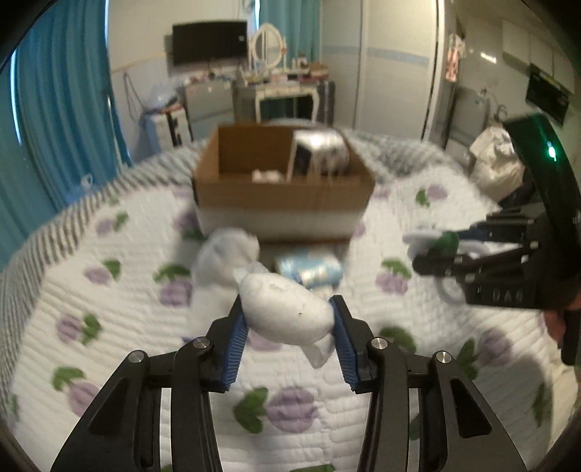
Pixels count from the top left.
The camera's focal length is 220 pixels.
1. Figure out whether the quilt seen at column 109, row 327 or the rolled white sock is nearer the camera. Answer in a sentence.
Pretty sure it's the rolled white sock.
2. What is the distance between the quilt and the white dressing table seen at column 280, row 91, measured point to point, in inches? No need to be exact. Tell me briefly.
Around 83 in, point to point.
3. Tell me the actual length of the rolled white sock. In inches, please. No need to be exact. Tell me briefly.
About 2 in, I think.
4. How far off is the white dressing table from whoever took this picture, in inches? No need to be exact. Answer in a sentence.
The white dressing table sits about 67 in away.
